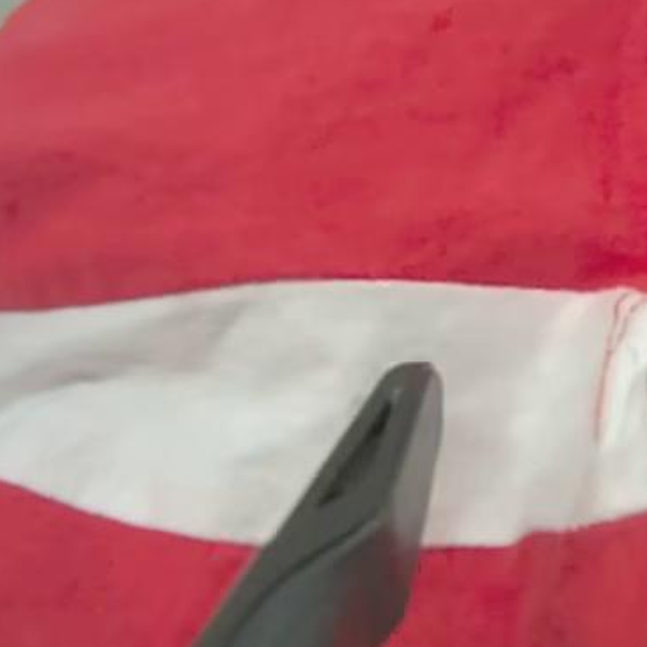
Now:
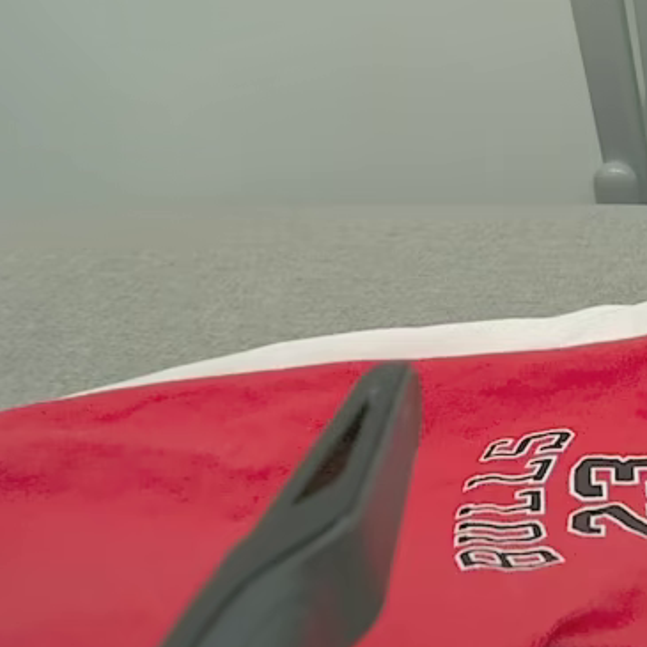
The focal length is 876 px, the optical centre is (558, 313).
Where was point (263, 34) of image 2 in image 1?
out of view
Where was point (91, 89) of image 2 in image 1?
out of view
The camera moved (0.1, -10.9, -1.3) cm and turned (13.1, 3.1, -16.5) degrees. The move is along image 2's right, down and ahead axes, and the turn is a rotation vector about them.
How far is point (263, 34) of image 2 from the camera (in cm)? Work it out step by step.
Match in image 1: out of view, so can't triangulate
Depth by eye ≈ 77.1 cm
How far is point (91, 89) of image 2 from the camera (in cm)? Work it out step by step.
Match in image 1: out of view, so can't triangulate
Depth by eye ≈ 89.1 cm
